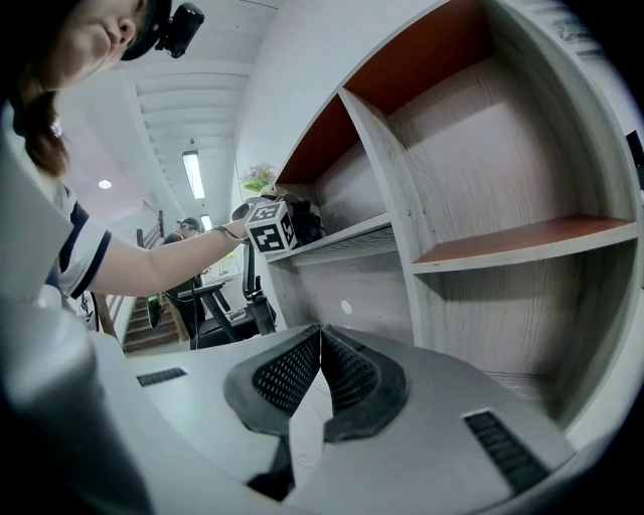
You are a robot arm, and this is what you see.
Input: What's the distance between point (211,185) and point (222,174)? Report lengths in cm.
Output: 40.1 cm.
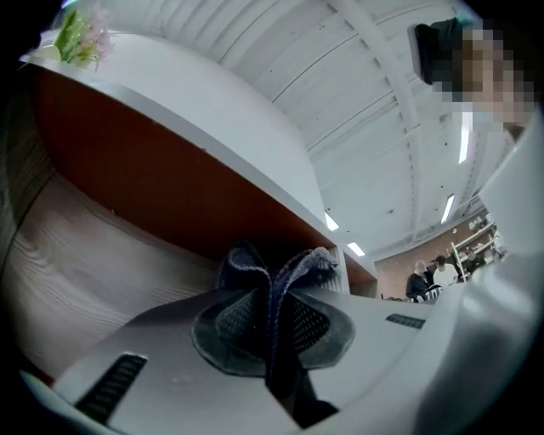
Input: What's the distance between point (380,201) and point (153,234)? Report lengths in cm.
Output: 292.6 cm.
